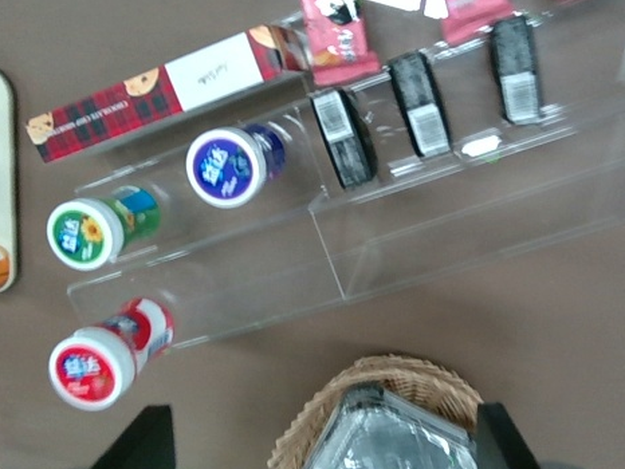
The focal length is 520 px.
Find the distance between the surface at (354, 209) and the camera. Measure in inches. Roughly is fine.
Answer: ~21 inches
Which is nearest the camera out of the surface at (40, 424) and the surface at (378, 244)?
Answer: the surface at (378, 244)
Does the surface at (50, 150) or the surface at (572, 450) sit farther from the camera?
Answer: the surface at (572, 450)
